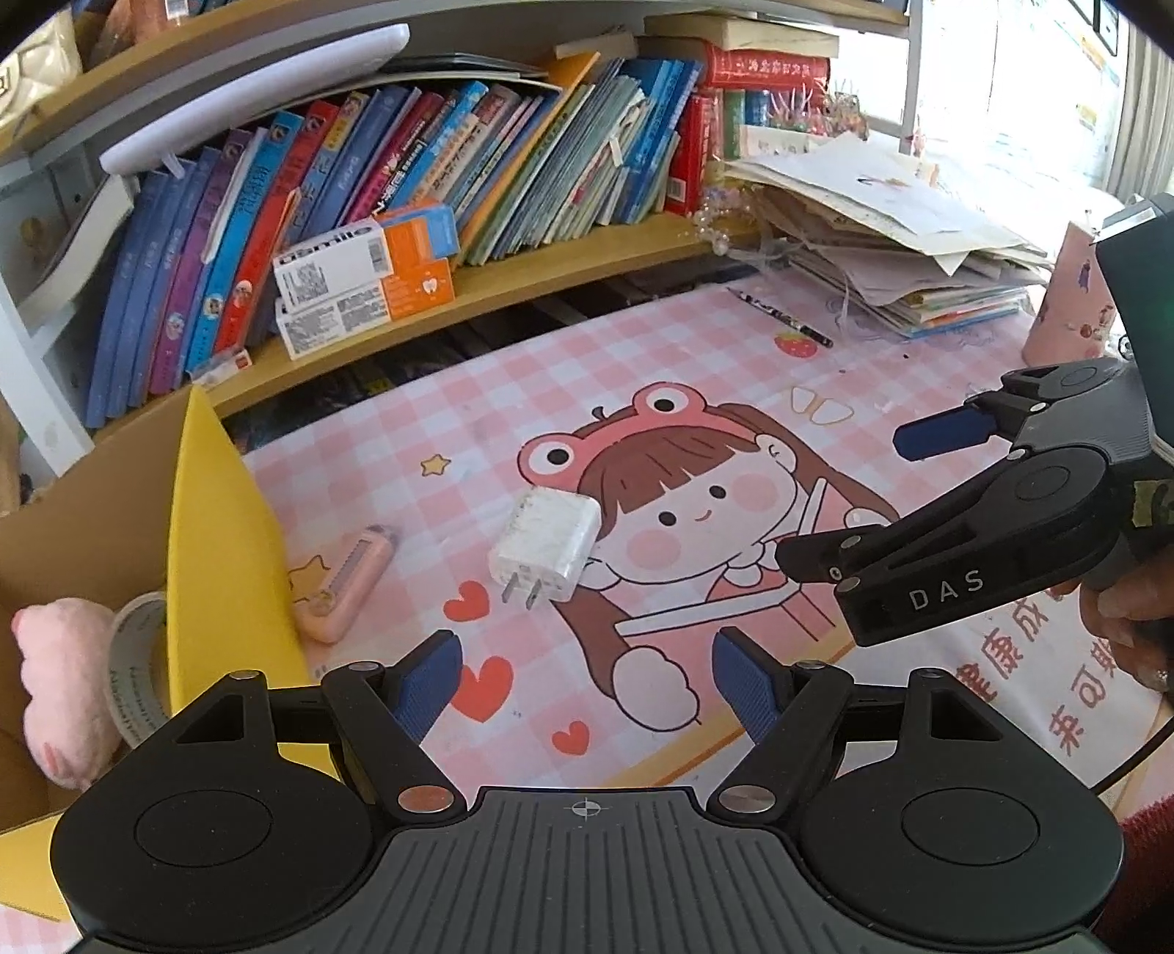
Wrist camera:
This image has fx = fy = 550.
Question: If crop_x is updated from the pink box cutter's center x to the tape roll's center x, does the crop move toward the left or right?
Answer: Left.

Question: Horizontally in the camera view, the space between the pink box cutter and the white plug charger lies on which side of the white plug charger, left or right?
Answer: Left.

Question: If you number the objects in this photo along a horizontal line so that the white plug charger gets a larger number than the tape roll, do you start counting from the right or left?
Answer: Left.

